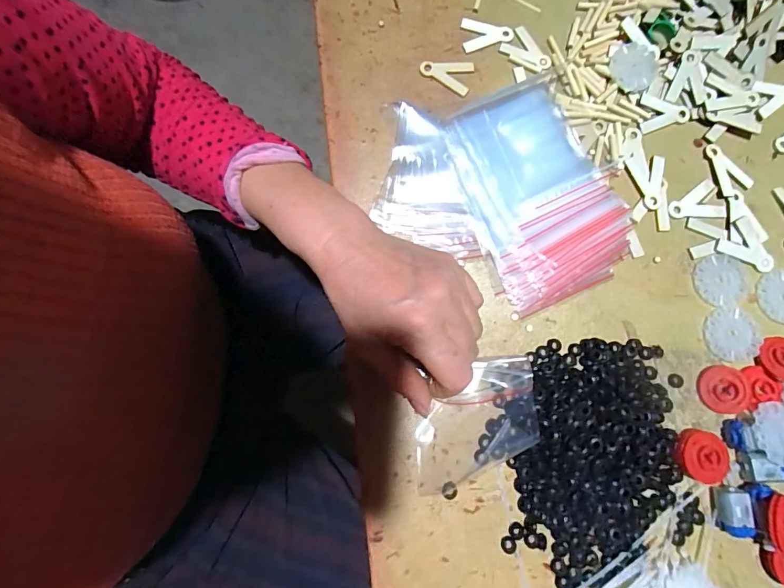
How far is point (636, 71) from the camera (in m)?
0.339
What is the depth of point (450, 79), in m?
0.339
